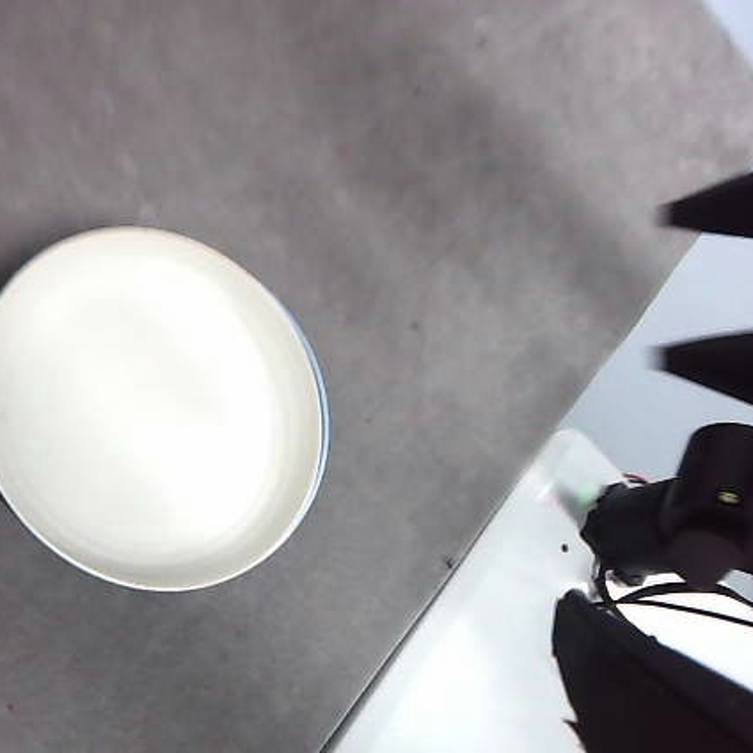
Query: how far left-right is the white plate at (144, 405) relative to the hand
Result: Left 0.068 m
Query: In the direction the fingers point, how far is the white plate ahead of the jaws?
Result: 0.334 m
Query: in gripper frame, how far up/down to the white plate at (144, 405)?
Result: Down 0.080 m
